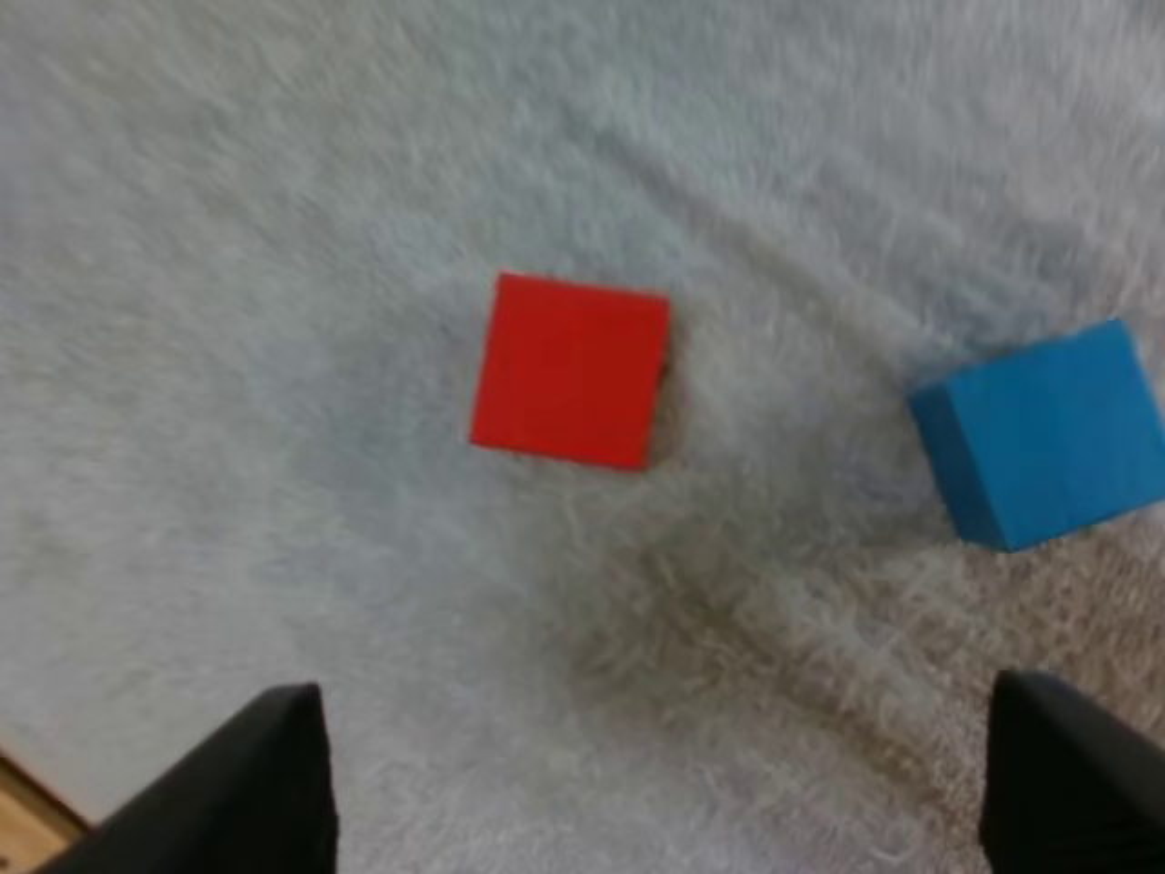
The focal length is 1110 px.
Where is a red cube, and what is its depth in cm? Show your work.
Pixel: (572, 372)
Endpoints: (485, 357), (658, 385)
Span in the image = sqrt((658 - 485)^2 + (385 - 357)^2) = 175 px
Actual span: about 3.7 cm
Distance = focal length * actual span / span in the image = 1110 * 3.7 / 175 = 23.5 cm
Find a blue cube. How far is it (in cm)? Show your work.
Pixel: (1042, 437)
Endpoints: (1015, 354), (1077, 529)
Span in the image = sqrt((1077 - 1015)^2 + (529 - 354)^2) = 186 px
Actual span: about 3.6 cm
Distance = focal length * actual span / span in the image = 1110 * 3.6 / 186 = 21.5 cm
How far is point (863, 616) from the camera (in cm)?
23.9
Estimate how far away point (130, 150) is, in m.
0.24
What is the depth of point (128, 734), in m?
0.25
